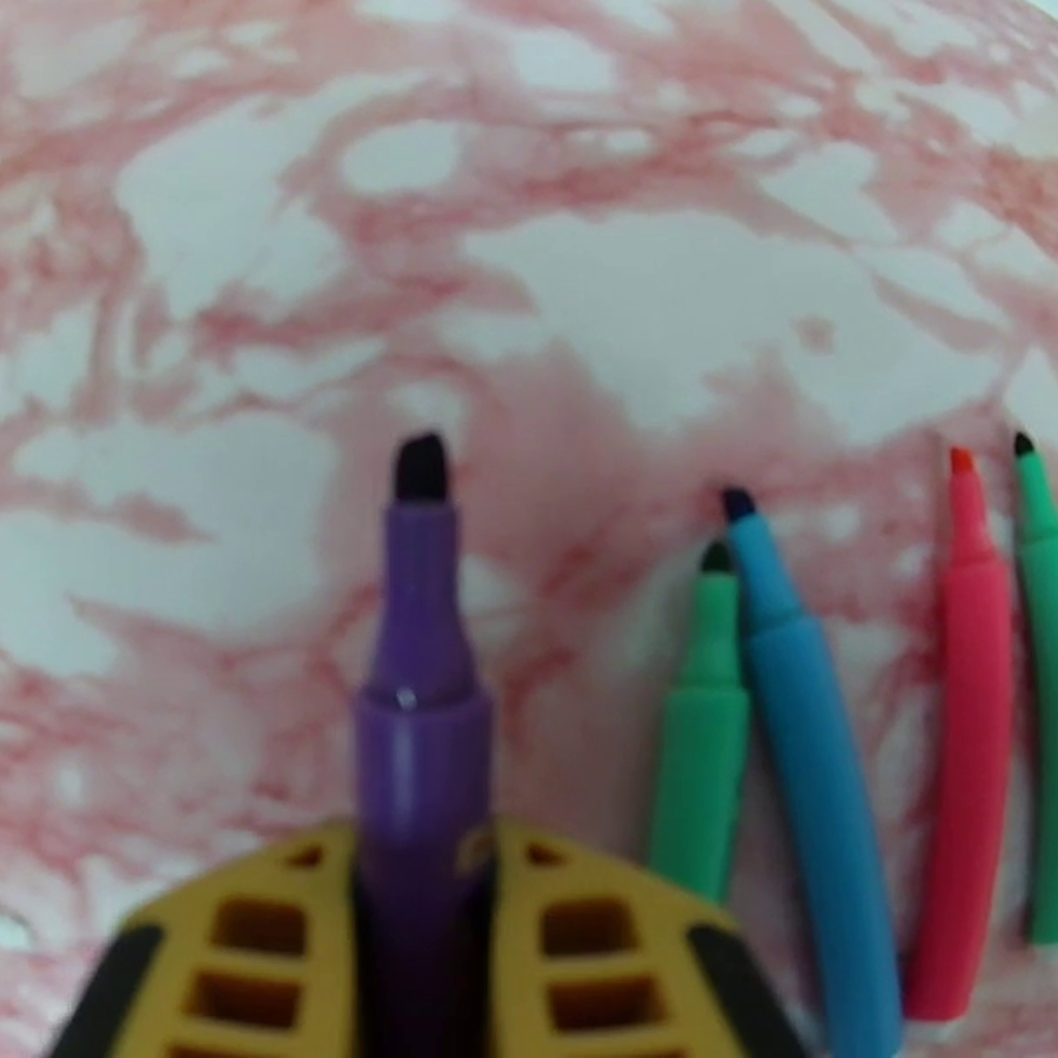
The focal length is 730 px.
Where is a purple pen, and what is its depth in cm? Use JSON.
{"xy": [421, 707], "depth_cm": 6.8}
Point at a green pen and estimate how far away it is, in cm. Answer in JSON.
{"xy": [707, 707], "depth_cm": 10.7}
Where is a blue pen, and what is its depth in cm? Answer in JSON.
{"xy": [799, 700], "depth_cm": 10.6}
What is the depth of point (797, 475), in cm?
12.9
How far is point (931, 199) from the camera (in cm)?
15.0
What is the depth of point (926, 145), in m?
0.156
